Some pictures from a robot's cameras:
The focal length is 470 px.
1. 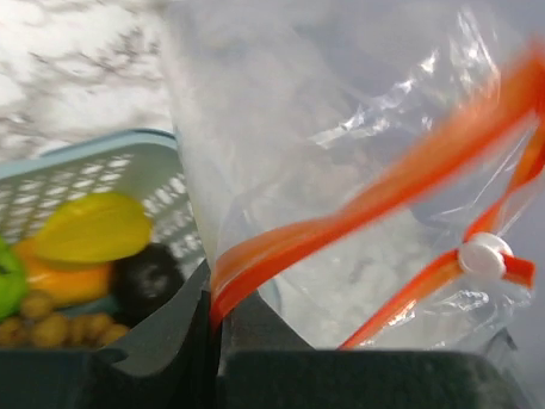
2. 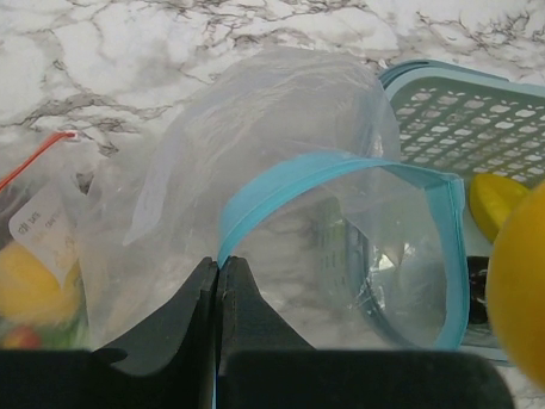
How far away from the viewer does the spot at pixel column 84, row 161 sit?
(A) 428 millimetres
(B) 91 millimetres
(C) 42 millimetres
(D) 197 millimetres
(A)

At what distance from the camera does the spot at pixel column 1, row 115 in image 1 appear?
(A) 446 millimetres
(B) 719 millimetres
(A)

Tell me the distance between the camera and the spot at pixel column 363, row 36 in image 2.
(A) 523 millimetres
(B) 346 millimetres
(A)

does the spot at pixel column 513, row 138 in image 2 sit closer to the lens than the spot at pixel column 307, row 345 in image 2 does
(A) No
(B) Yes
(A)

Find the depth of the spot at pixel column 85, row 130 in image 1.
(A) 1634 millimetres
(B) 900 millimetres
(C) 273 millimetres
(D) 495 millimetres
(D)

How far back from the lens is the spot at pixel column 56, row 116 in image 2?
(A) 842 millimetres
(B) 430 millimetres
(B)

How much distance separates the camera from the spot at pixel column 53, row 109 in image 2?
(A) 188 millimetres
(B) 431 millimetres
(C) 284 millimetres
(B)

